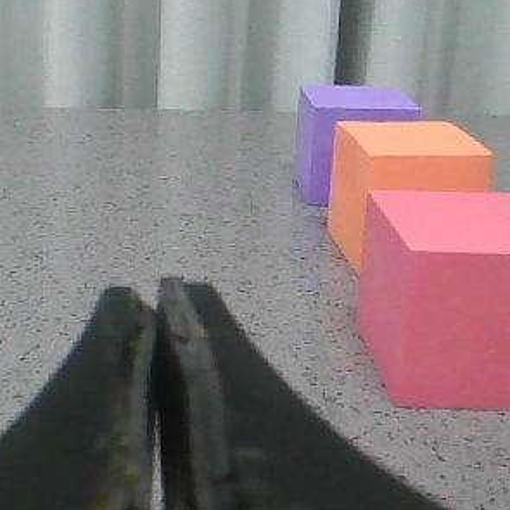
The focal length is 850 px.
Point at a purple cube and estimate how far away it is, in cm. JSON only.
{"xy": [327, 104], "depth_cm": 49.1}
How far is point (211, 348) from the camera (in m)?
0.097
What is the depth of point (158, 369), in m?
0.114
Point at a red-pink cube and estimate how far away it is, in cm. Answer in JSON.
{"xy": [472, 282], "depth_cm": 29.0}
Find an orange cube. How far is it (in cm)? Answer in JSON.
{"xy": [396, 153], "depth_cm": 39.4}
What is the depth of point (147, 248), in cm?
43.5
